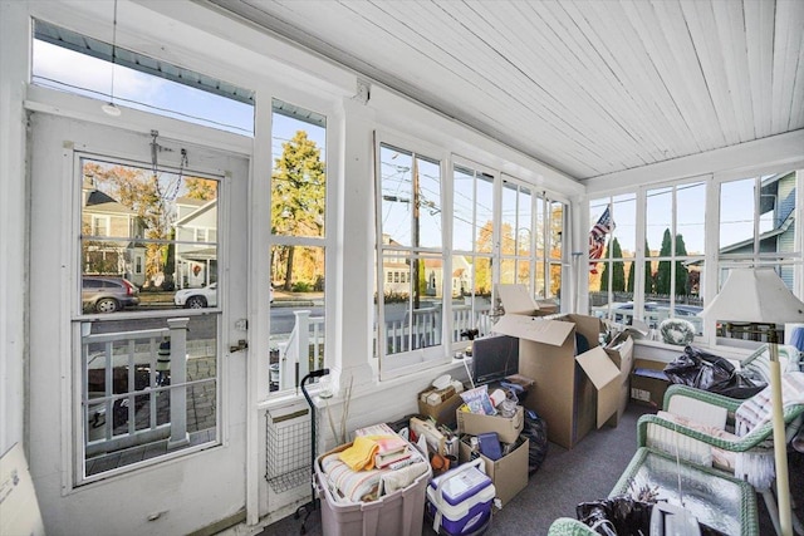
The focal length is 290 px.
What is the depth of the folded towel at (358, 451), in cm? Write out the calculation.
Edge pixels: (339, 453), (376, 453)
Physical size ≈ 19.7 cm
Size in pixels = 376 − 339 = 37 px
Depth = focal length × physical size ÷ size in pixels = 290 × 19.7 ÷ 37 = 154.4 cm
